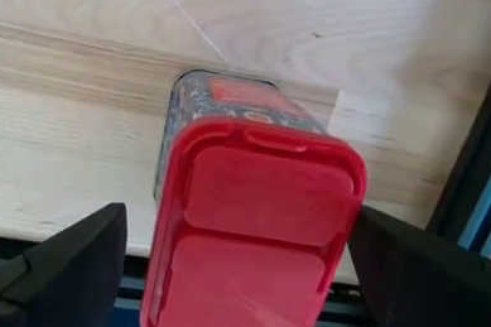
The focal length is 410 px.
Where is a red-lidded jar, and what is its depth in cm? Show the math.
Position in the image: (249, 225)
Edges: (157, 204), (347, 240)
Size in pixels = √((347 - 157)² + (240 - 204)²) = 193 px
Real size ≈ 4.7 cm
Distance = focal length × real size / size in pixels = 410 × 4.7 / 193 = 10.0 cm
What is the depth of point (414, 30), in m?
0.164
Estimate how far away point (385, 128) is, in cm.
17.9
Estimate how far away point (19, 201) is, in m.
0.180
